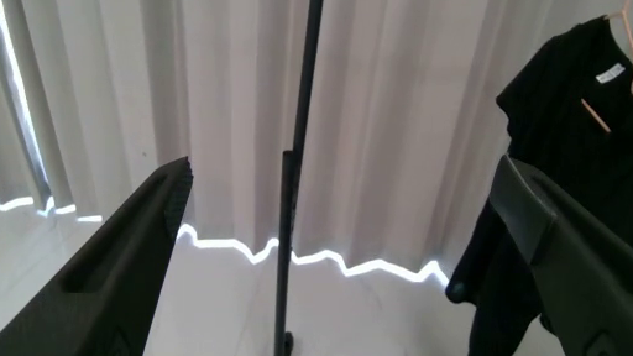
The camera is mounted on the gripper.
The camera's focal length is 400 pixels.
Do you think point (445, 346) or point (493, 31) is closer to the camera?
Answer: Point (493, 31).
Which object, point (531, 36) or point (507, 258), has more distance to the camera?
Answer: Point (531, 36).
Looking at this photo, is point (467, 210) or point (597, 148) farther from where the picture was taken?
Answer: Point (467, 210).
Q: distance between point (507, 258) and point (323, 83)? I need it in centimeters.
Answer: Roughly 67.3 centimeters.
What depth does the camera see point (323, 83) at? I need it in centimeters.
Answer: Roughly 115.8 centimeters.
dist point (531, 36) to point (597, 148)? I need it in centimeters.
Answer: Roughly 53.6 centimeters.
